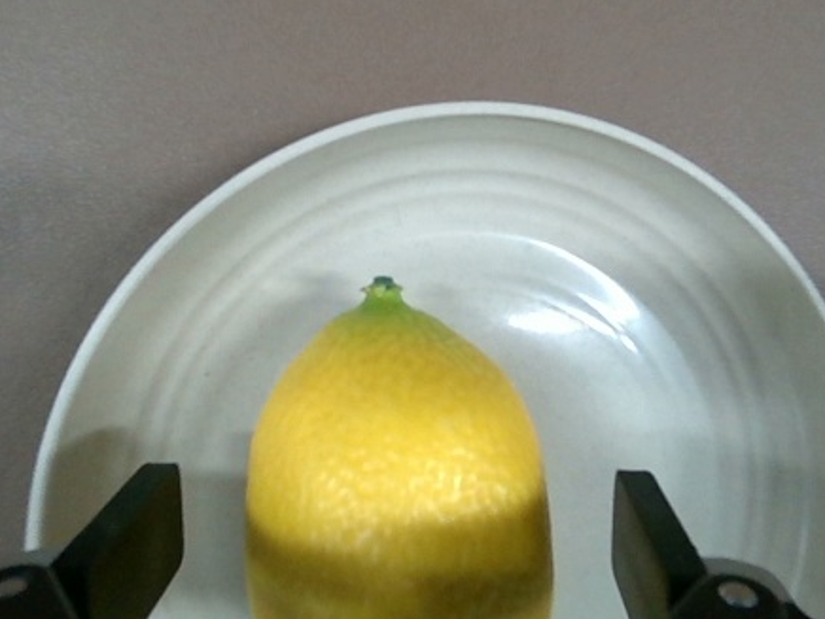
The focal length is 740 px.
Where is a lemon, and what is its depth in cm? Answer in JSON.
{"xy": [400, 468], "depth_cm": 12.3}
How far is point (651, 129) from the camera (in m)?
0.197
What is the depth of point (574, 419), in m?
0.183
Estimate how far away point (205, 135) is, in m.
0.180
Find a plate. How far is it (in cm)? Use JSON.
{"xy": [685, 371], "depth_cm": 18.4}
